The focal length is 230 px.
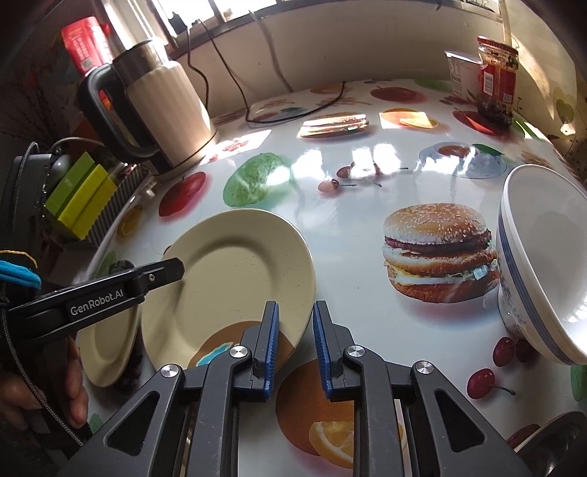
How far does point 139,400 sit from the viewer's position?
47 mm

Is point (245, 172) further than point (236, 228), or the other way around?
point (245, 172)

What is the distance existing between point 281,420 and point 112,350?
0.188m

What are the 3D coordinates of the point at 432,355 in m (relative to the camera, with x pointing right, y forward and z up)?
(0.079, 0.100, -0.060)

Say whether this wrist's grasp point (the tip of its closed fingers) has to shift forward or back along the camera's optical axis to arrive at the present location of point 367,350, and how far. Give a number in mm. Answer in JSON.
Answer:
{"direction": "back", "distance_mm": 53}

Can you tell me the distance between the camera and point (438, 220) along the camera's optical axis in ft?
0.475

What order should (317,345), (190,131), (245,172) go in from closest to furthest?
(317,345), (245,172), (190,131)

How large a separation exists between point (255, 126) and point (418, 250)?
31.7cm

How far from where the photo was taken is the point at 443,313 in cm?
11.0

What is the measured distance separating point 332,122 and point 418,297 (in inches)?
9.79

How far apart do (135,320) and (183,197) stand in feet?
0.568

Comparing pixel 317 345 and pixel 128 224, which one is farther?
pixel 128 224

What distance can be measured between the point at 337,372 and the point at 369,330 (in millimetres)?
58

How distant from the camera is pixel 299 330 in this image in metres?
0.116

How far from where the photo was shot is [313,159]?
0.228m

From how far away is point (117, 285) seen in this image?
0.087 m

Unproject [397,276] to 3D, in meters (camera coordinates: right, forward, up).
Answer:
(0.067, 0.133, -0.017)

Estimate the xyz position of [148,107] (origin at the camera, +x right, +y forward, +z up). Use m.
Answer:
(-0.205, 0.223, 0.200)

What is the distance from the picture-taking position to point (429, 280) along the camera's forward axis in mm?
124

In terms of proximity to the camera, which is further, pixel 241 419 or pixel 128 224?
pixel 128 224

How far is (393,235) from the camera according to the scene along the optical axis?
150 mm

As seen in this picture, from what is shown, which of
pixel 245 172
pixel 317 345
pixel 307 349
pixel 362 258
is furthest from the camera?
pixel 245 172

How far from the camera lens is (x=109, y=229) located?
33.1cm

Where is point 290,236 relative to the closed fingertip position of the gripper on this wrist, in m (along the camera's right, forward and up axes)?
(-0.003, 0.021, 0.045)

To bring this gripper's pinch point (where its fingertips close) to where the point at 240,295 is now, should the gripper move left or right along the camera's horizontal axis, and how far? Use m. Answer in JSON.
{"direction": "left", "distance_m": 0.037}

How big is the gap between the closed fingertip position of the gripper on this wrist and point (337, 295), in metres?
0.030

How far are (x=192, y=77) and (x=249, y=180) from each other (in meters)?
0.414
